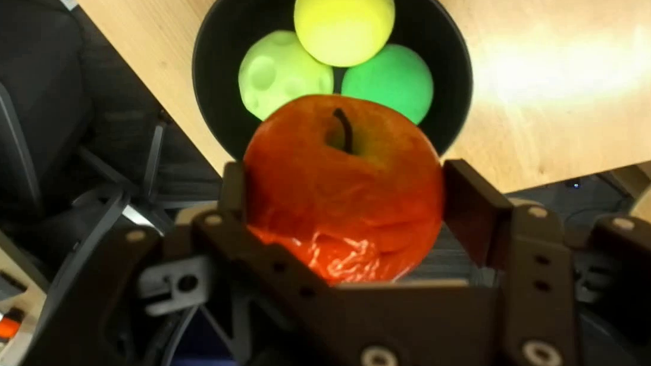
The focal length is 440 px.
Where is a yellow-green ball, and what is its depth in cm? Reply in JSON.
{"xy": [343, 2], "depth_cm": 26.2}
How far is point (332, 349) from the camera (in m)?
0.07
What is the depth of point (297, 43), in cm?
30.4
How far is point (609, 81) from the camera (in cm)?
28.9
